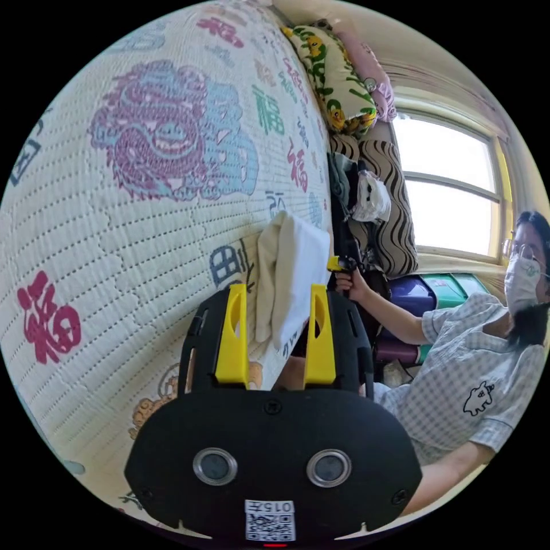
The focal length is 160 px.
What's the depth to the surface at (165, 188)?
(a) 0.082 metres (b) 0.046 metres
a
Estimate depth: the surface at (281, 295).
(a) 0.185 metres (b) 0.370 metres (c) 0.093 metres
a
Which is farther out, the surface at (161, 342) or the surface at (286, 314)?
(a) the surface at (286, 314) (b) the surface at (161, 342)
a
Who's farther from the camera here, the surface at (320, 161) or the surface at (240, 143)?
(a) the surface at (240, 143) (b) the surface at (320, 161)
b
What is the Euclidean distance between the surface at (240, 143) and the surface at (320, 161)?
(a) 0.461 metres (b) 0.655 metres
a
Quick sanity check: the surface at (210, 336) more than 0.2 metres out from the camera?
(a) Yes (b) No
b
